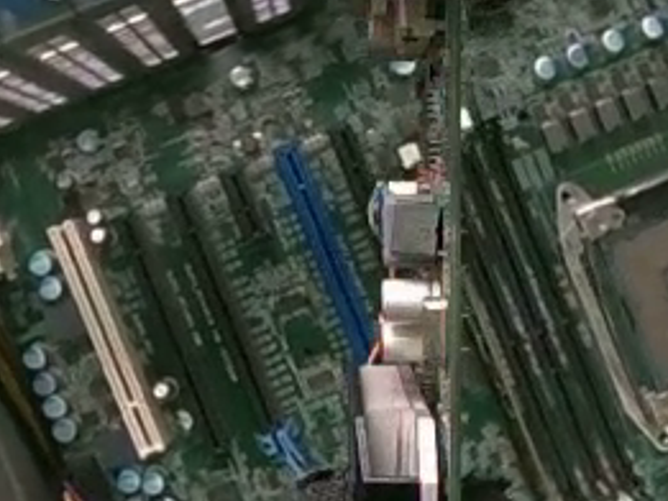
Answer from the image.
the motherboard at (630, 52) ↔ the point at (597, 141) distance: 3.4 cm
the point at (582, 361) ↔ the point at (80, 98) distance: 19.8 cm
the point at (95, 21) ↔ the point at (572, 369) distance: 20.3 cm
